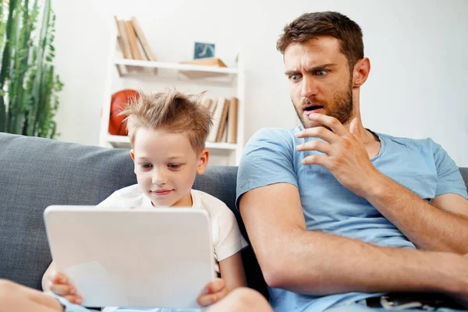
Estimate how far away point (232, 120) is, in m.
2.791
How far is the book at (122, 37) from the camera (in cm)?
278.3
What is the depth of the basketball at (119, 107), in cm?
265.2
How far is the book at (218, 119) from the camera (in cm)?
277.0
